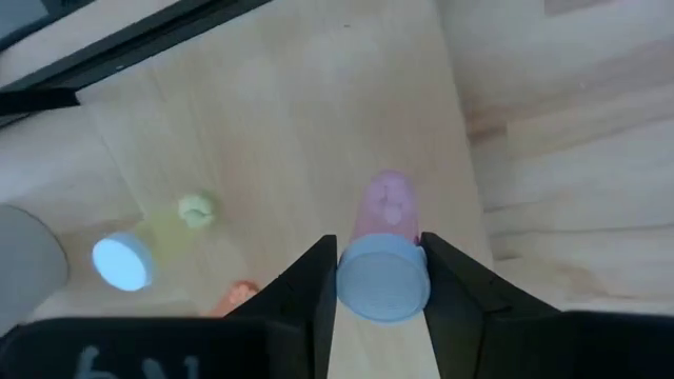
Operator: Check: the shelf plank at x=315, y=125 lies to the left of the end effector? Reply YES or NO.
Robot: YES
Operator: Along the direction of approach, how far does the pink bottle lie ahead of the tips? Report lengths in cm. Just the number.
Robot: 1.3
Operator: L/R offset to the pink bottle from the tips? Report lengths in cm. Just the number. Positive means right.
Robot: +0.6
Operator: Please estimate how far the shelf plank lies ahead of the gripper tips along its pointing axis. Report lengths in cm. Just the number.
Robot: 6.5
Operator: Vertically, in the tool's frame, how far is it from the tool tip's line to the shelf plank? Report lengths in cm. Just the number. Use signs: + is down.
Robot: -2.7
